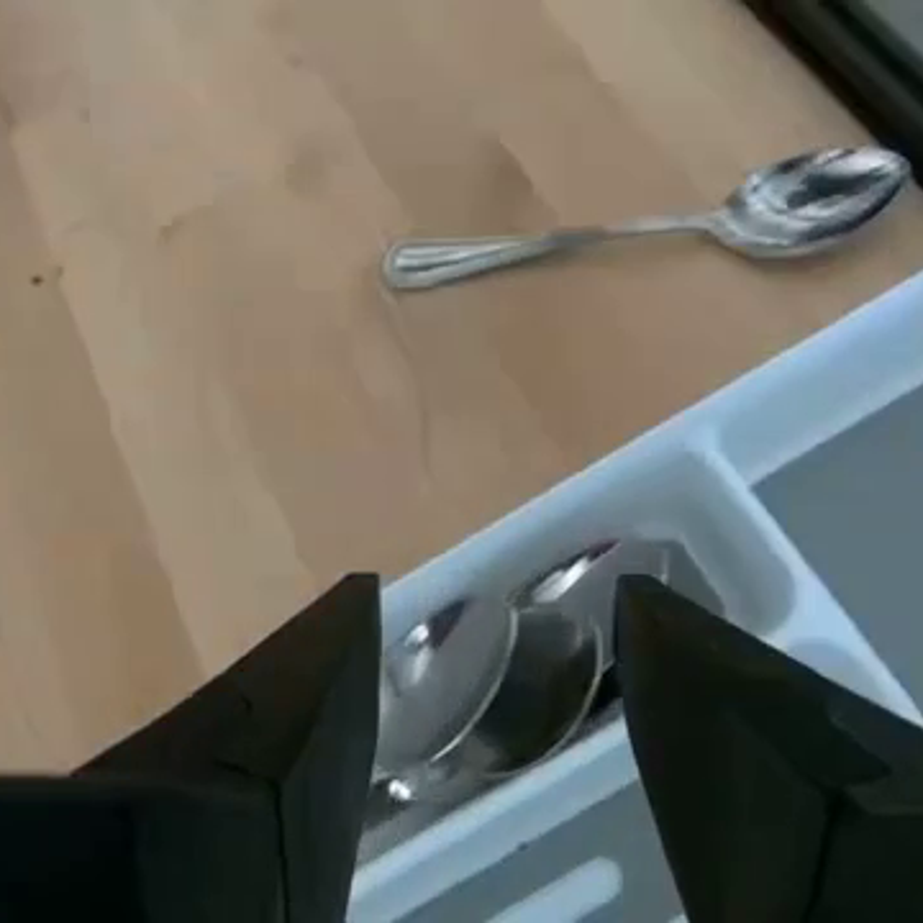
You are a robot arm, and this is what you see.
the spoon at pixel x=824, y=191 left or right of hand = Right.
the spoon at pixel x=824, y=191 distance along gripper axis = 20.6 cm.
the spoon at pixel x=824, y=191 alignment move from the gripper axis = Right by 12.7 cm, up by 4.4 cm.
